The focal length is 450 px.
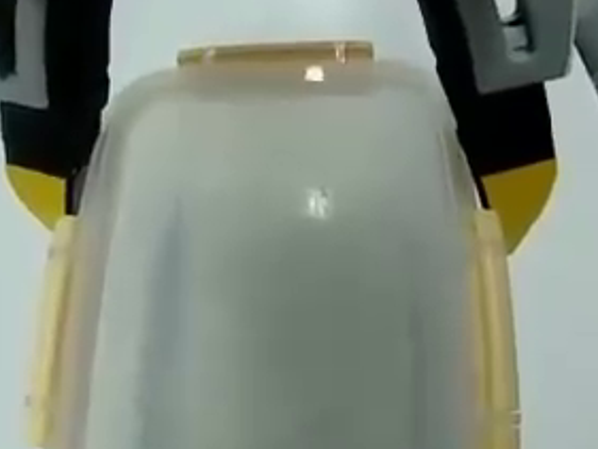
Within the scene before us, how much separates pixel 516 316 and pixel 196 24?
237 mm

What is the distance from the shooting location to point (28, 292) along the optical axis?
183 millimetres

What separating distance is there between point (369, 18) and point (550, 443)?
9.46 inches

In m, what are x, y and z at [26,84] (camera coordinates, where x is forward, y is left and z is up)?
(0.093, 0.066, 0.038)

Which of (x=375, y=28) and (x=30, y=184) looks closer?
(x=30, y=184)

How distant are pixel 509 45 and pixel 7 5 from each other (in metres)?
0.11

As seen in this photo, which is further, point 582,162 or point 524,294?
point 582,162

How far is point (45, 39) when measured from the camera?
0.09 meters

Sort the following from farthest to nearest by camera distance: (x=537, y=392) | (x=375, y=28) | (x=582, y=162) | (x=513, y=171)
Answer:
(x=375, y=28) → (x=582, y=162) → (x=537, y=392) → (x=513, y=171)

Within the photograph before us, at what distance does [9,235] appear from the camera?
0.20 meters

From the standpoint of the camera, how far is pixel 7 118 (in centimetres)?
10.1

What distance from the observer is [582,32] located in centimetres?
25.3

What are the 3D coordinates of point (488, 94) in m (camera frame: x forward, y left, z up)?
(0.094, -0.043, 0.031)

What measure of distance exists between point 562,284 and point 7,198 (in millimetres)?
277

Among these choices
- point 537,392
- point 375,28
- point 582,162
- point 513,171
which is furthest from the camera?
point 375,28

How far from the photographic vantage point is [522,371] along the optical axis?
156mm

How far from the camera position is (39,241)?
0.20 metres

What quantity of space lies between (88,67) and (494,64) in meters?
0.10

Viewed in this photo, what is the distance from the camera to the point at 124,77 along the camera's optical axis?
0.786 feet

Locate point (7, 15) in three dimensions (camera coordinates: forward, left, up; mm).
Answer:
(80, 65, 51)

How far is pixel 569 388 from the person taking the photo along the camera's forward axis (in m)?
0.15

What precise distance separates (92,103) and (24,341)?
0.409 feet
